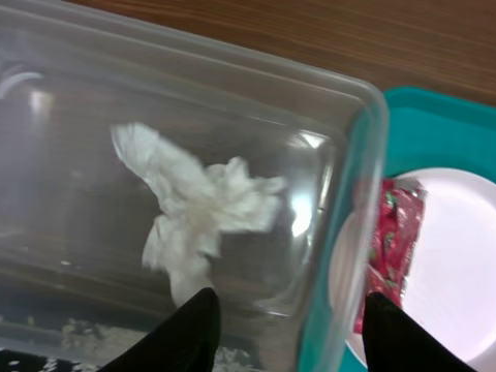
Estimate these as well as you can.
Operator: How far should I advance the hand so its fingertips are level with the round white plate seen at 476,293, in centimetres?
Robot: The round white plate seen at 476,293: 15.4 centimetres.
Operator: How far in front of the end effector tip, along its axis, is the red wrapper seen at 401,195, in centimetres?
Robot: 16.4 centimetres.
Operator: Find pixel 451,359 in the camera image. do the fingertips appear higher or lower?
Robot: In the camera image, the fingertips appear higher than pixel 451,359.
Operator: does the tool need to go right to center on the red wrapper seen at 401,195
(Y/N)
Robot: Y.
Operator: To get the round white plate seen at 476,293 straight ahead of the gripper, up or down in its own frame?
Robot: In the gripper frame, the vertical direction toward the round white plate seen at 476,293 is down.
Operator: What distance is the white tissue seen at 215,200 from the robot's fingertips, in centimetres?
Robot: About 17.8 centimetres from the white tissue seen at 215,200.
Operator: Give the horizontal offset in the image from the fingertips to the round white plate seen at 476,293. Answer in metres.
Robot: Close to 0.163 metres to the right.
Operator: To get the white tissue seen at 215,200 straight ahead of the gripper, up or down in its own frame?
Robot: In the gripper's frame, the vertical direction toward the white tissue seen at 215,200 is down.
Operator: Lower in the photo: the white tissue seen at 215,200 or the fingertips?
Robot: The fingertips are lower in the photo.
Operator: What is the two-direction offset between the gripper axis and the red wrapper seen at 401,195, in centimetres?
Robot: Aligning the claw with the red wrapper seen at 401,195 in the gripper frame takes 8.5 centimetres to the right and 5.0 centimetres down.
